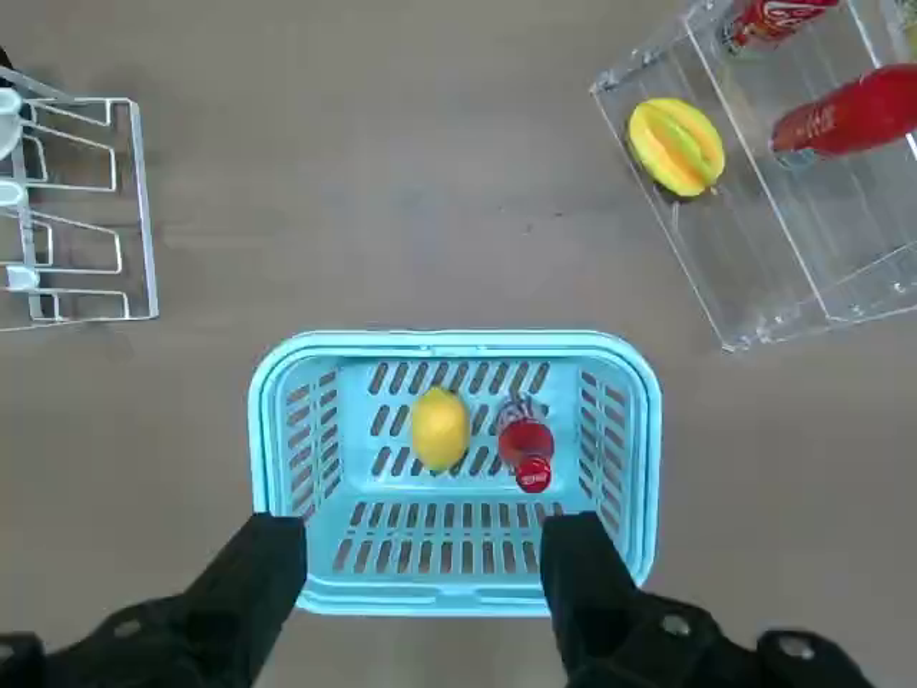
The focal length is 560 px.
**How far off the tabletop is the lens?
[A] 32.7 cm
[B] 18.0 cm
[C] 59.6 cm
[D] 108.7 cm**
[C]

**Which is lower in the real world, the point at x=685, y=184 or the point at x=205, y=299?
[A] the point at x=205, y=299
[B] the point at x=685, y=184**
[A]

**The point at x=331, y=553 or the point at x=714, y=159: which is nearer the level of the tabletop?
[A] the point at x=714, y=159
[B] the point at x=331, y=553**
[A]

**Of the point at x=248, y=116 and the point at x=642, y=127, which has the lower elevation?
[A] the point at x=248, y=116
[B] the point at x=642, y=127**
[A]

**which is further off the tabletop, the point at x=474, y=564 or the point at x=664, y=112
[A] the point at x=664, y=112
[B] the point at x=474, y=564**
[B]

